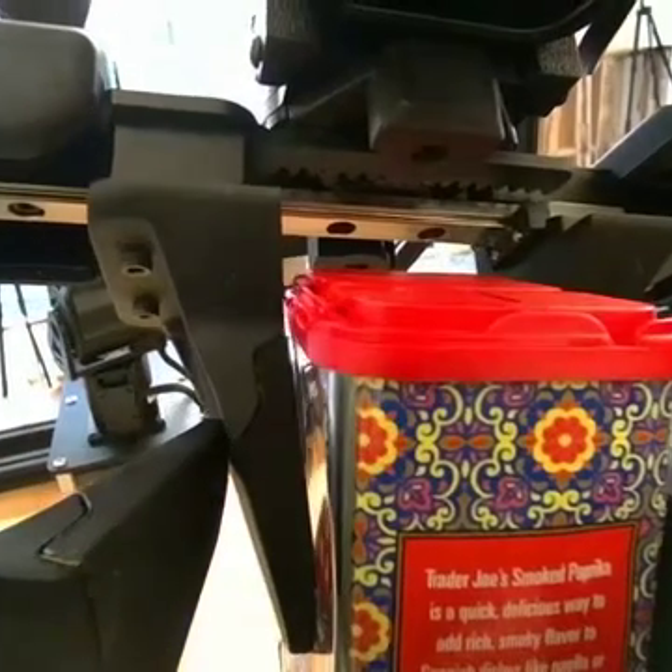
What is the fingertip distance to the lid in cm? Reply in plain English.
Estimated at 4.8 cm.
